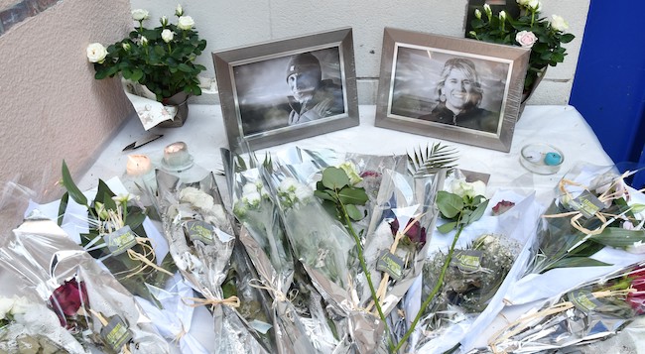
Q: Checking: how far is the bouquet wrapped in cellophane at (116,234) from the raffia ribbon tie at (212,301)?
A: Around 7.6 in.
